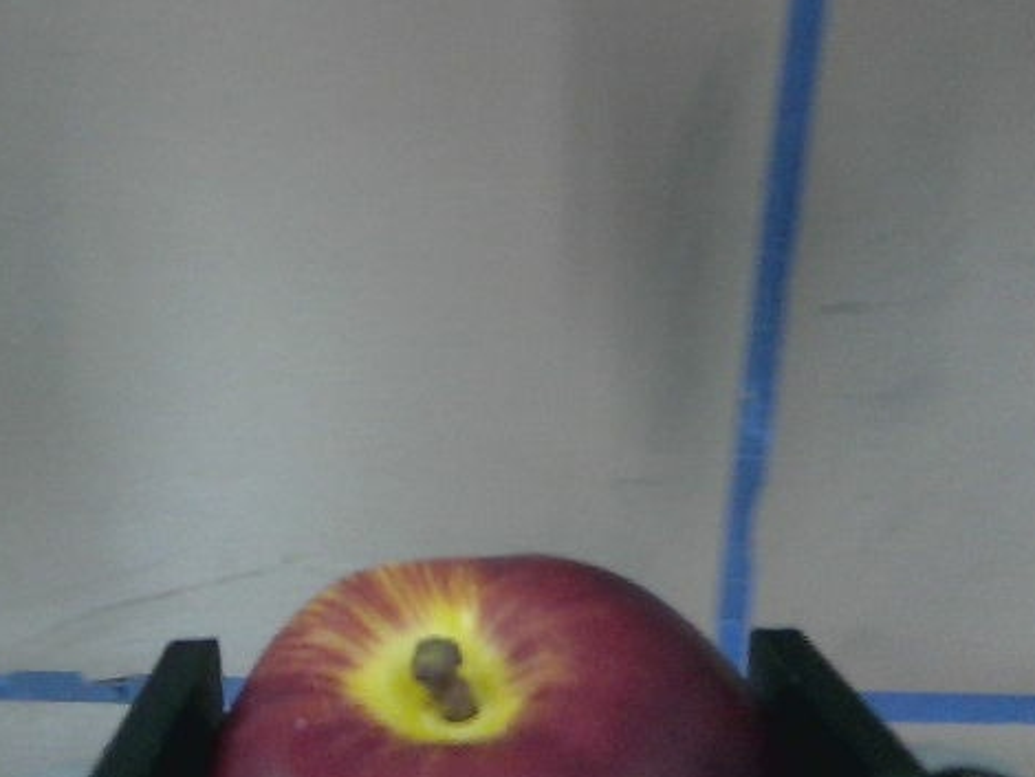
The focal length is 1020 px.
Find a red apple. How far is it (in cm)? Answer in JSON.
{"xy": [503, 690], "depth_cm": 13.7}
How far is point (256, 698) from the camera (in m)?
0.14
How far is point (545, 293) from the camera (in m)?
0.31
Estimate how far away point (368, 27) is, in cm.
29.2
